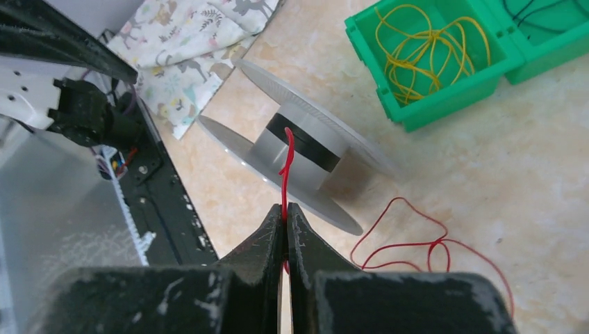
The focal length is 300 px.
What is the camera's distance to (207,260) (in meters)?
0.443

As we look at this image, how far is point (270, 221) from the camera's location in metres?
0.116

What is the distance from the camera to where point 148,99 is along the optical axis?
573mm

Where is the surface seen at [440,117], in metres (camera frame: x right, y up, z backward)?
(0.171, 0.060, -0.350)

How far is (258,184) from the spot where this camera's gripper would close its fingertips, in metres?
0.293

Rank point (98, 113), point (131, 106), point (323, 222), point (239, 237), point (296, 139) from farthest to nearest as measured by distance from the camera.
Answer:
point (131, 106), point (98, 113), point (239, 237), point (323, 222), point (296, 139)

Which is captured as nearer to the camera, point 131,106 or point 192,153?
point 192,153

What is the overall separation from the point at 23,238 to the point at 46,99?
1.337 ft

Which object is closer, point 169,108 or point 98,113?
point 98,113

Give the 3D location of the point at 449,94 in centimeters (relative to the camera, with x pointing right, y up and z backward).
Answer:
(14.5, 7.0, -28.1)

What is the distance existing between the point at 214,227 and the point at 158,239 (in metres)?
0.109

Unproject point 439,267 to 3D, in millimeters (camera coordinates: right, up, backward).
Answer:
(157, -107, -324)

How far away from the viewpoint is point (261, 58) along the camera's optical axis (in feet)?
1.589

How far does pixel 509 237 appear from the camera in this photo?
0.304m

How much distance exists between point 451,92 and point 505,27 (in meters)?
0.075

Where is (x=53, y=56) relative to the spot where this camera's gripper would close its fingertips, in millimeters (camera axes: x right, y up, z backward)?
(-122, 79, -7)

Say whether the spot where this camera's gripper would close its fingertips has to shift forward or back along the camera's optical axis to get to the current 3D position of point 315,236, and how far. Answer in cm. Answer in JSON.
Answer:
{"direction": "back", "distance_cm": 4.7}

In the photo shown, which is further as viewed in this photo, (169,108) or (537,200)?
(169,108)

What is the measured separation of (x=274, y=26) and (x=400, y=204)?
1.125 feet

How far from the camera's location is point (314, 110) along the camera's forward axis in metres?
0.237

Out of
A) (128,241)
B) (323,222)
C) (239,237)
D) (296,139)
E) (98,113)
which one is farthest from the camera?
(128,241)

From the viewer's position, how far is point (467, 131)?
340 mm

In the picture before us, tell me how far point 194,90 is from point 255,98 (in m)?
0.128

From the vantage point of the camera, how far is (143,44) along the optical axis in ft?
1.999

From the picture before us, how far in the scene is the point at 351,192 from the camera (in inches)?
14.95

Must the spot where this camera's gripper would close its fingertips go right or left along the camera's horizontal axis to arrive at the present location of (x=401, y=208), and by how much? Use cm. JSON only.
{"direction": "right", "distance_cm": 12.9}

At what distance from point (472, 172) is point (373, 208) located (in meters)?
0.116
